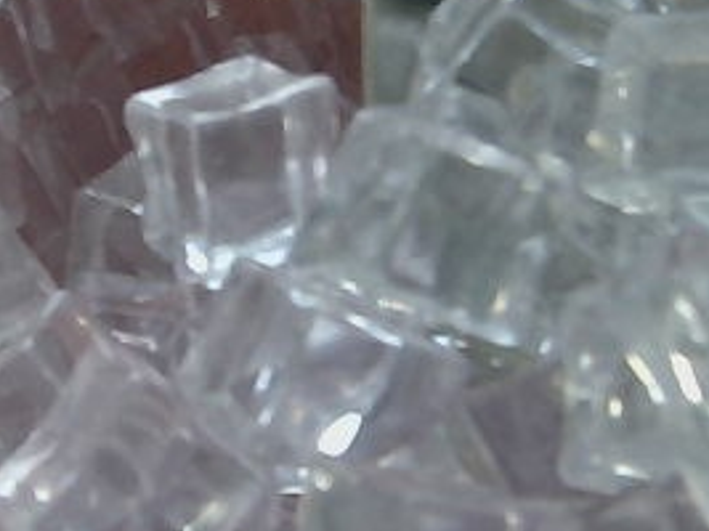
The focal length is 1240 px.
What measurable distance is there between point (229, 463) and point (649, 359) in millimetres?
45

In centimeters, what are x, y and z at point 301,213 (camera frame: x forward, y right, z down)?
(15.9, -0.7, -0.7)

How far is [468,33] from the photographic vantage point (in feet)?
0.530

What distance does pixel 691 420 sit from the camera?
131 mm

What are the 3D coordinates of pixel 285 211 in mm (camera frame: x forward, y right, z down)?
(160, -9, -7)

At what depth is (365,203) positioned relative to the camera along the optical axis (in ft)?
0.483

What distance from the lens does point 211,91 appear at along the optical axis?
15.9cm

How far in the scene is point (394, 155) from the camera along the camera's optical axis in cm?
14.8

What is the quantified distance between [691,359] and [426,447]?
0.028 m

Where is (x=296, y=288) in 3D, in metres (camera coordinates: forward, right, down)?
(0.144, -0.007, 0.003)

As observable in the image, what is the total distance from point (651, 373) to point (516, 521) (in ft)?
0.068

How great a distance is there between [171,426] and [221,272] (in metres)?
0.026

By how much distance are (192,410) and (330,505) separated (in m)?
0.019

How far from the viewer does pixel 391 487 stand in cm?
13.3

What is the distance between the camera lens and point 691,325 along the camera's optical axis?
134 millimetres

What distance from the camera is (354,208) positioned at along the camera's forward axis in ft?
0.483

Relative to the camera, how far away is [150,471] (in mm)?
135
